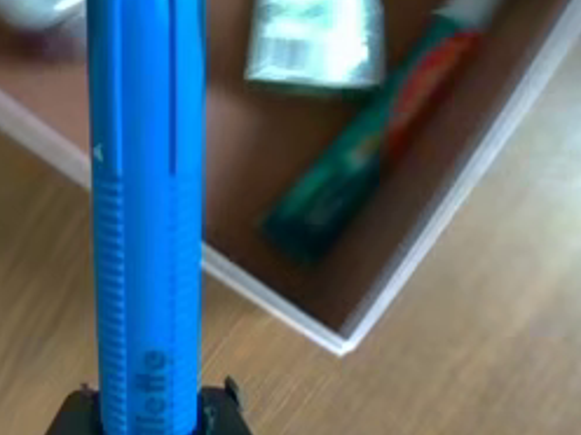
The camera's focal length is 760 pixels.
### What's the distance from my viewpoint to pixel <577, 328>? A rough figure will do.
About 0.38m.

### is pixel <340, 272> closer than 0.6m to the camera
Yes.

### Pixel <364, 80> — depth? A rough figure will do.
About 0.31m.

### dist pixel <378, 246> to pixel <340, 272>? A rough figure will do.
About 0.02m.

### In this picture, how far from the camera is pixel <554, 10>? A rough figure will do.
About 0.29m.

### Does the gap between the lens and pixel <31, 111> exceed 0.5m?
No.

